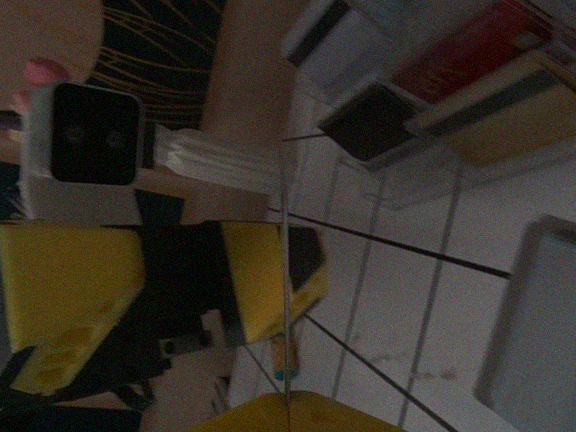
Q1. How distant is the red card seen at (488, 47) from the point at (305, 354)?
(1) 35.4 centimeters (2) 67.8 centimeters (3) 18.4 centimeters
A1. (1) 35.4 centimeters

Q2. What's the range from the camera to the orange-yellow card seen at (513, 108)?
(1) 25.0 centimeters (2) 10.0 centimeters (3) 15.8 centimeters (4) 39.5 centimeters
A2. (1) 25.0 centimeters

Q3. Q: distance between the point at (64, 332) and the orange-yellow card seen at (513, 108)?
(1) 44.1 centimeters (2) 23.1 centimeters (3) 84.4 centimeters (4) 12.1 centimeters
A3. (2) 23.1 centimeters

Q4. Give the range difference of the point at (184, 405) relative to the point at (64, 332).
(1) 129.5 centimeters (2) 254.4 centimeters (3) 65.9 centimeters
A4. (3) 65.9 centimeters

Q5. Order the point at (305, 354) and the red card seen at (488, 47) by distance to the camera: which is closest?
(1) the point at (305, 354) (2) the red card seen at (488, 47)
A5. (2) the red card seen at (488, 47)

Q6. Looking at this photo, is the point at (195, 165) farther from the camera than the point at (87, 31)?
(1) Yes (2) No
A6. (2) No

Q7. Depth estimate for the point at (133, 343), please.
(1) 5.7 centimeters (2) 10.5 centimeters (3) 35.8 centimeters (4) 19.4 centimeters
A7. (4) 19.4 centimeters

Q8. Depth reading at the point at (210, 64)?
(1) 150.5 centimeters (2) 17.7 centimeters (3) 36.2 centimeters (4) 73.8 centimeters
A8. (4) 73.8 centimeters

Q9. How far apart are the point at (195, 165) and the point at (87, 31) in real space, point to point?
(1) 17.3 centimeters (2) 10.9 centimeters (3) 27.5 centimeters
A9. (3) 27.5 centimeters

